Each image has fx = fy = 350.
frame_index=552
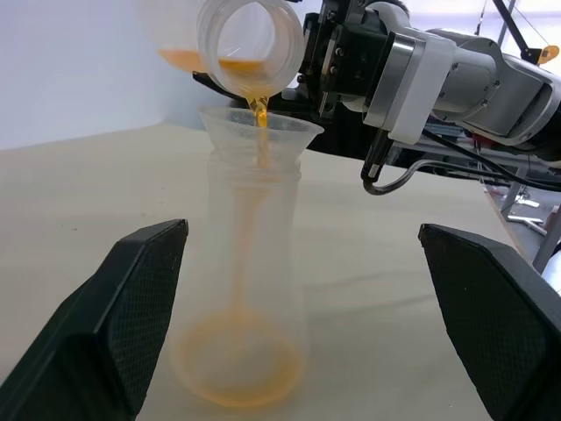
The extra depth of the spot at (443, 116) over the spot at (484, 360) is 171 millimetres.
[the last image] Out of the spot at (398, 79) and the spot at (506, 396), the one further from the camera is the spot at (398, 79).
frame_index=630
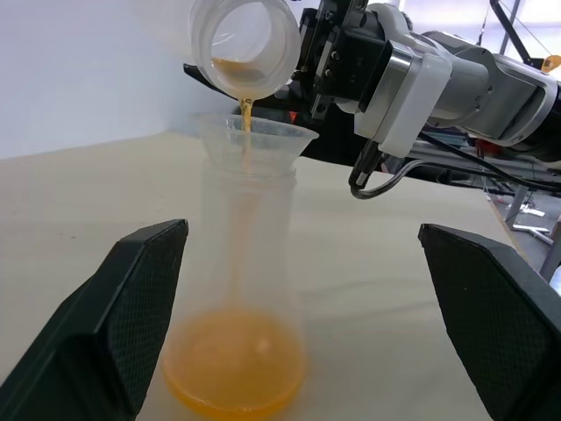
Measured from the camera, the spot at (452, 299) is 83 millimetres away.
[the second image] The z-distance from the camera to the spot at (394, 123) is 173 millimetres.
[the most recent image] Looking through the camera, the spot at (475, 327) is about 73 millimetres away.
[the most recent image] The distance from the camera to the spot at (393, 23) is 180 millimetres.
